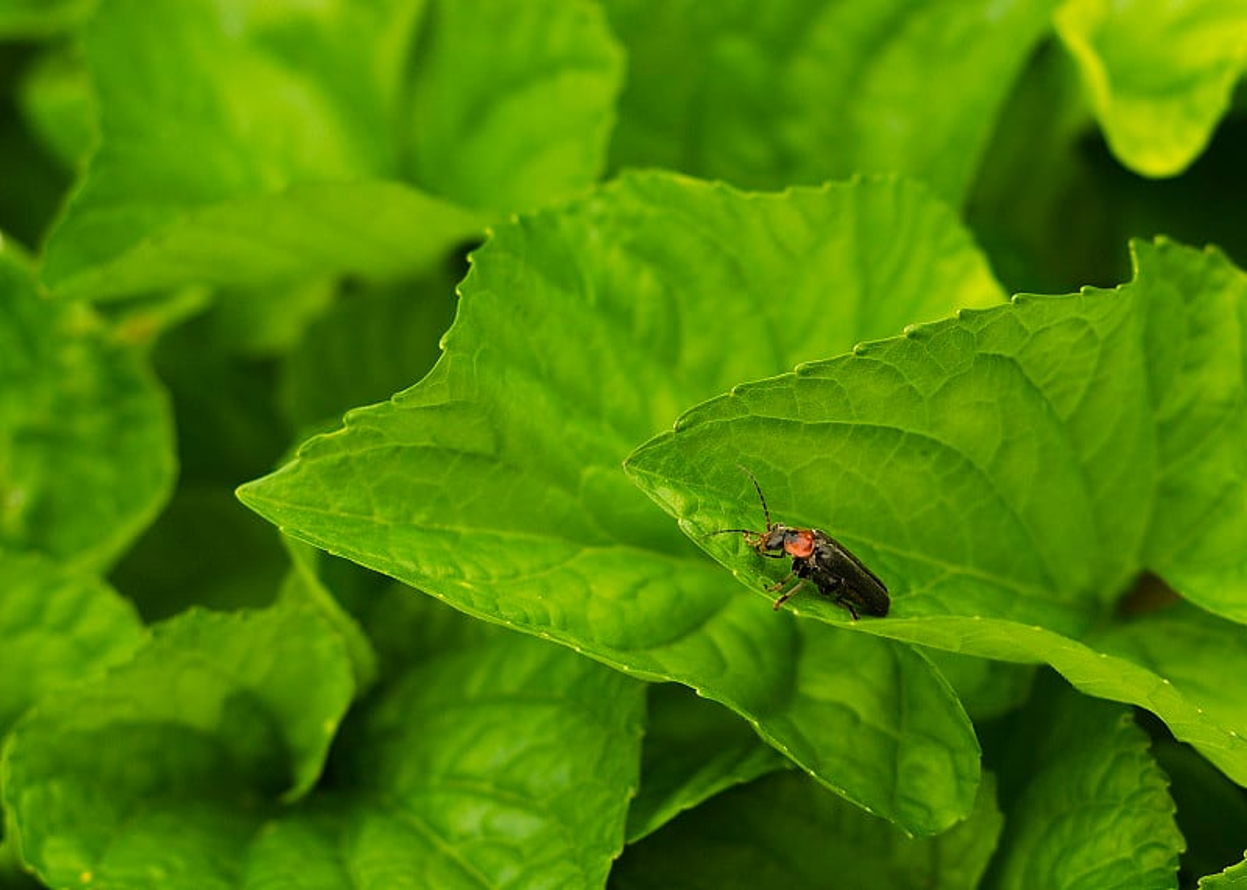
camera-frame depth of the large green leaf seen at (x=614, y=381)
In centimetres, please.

19.0

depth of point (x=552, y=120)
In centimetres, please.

22.9

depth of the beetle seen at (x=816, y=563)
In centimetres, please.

17.4

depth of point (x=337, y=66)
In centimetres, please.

24.4

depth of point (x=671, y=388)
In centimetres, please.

19.3

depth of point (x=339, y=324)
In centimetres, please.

23.5

